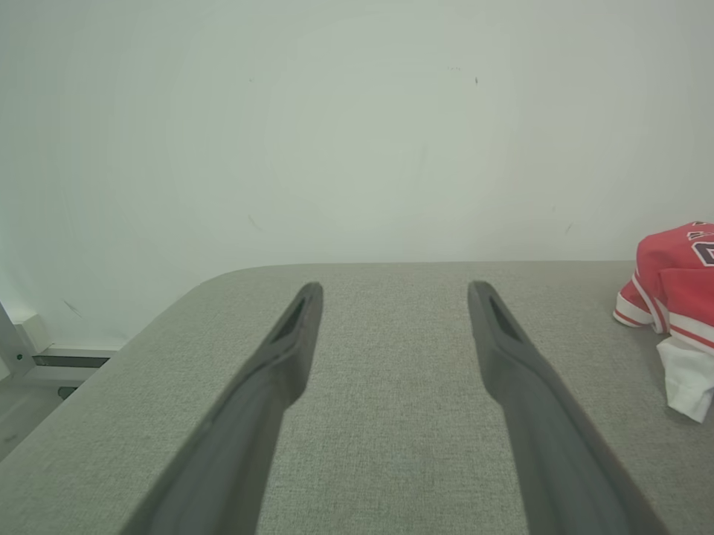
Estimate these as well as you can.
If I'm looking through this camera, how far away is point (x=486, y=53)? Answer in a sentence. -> I'd say 55.7 centimeters.
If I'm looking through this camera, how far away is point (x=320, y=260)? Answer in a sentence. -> I'd say 71.9 centimeters.
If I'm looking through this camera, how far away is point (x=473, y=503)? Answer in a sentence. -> I'd say 20.2 centimeters.
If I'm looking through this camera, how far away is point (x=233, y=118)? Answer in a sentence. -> I'd say 64.8 centimeters.
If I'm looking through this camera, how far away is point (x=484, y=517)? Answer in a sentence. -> I'd say 19.4 centimeters.
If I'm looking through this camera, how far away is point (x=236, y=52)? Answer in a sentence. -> I'd say 61.0 centimeters.
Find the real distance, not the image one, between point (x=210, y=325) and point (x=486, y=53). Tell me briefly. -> 55.7 centimeters or so.
